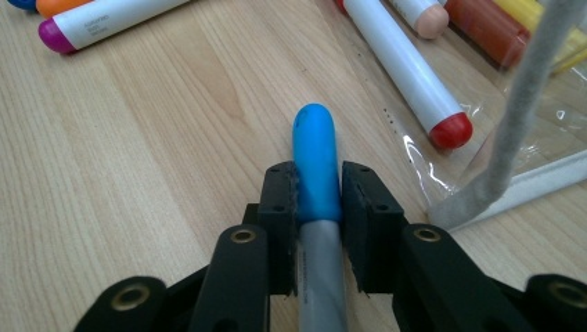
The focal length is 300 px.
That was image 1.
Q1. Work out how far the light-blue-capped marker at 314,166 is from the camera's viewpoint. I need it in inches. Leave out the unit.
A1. 3.5

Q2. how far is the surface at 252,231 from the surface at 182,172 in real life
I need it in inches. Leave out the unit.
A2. 2.5

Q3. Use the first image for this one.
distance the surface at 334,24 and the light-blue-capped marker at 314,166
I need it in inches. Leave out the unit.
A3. 3.9

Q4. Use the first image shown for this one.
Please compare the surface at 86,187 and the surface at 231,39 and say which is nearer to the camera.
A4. surface at 86,187

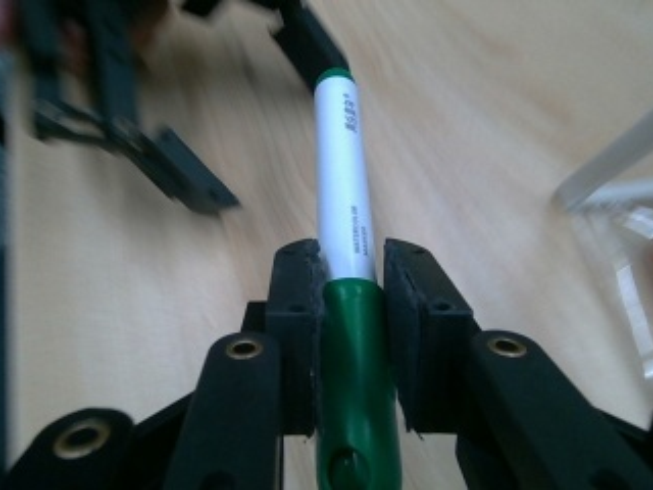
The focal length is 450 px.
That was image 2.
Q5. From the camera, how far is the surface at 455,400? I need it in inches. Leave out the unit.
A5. 3.0

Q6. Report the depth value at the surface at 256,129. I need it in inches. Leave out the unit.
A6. 8.0

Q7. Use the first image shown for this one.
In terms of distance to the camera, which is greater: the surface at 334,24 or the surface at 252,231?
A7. surface at 334,24

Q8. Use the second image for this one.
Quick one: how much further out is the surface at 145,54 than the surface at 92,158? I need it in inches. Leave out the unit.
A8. 1.4

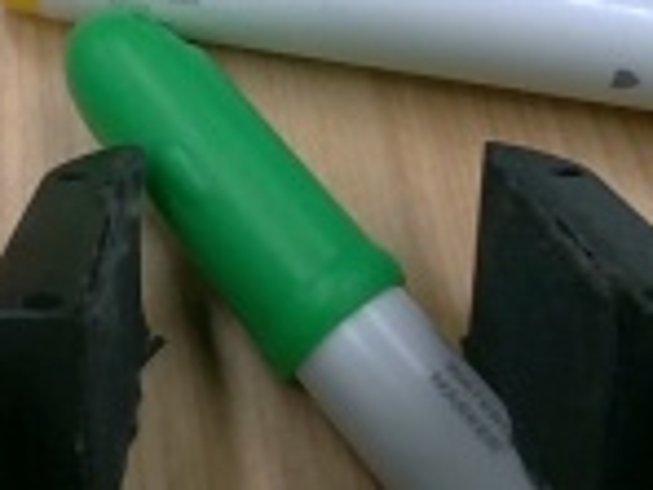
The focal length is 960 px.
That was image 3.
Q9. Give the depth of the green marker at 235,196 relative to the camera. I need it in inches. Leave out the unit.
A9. 4.0

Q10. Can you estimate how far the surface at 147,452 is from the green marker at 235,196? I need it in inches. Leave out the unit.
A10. 1.2

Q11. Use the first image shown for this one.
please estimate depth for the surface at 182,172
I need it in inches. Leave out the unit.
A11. 4.7

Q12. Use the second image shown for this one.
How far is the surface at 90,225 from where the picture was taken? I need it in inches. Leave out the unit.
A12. 6.8

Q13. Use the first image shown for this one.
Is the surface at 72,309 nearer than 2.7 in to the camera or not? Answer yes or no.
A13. No.

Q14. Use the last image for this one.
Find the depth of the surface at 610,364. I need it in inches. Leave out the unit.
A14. 2.7

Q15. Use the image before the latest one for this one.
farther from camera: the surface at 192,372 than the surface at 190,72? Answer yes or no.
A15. No.

